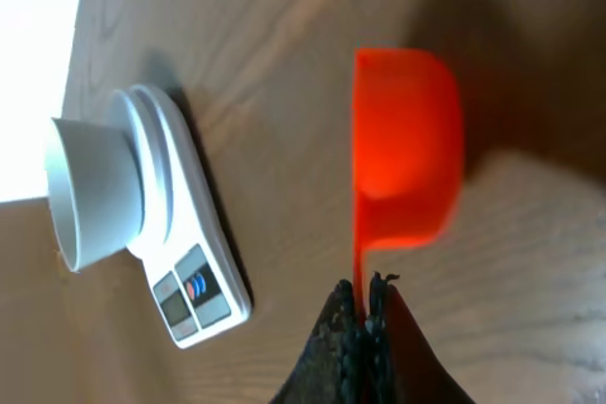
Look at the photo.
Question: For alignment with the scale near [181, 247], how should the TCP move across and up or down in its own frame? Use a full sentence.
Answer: In the gripper's own frame, pointing the fingers straight at the scale near [181, 247] calls for a shift of 13 centimeters to the left and 11 centimeters down.

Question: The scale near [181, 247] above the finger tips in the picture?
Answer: Yes.

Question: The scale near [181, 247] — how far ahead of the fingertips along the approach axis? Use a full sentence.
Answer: The forward offset of the scale near [181, 247] from the gripper's fingertips along the tool axis is 19 centimeters.

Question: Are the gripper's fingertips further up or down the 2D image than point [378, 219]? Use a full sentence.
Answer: The gripper's fingertips are further down in the 2D image.

